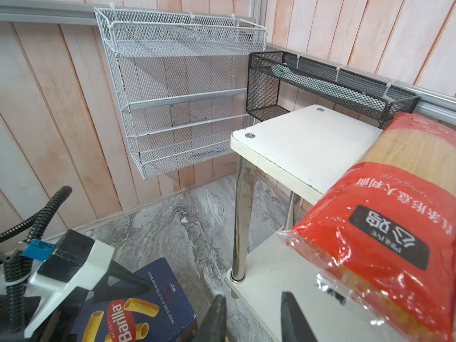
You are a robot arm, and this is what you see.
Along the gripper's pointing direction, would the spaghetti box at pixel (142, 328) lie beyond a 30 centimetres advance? nope
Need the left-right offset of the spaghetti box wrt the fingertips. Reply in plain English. Estimate: 16.8 centimetres to the left.
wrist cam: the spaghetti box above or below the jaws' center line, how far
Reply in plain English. 26.0 centimetres down.
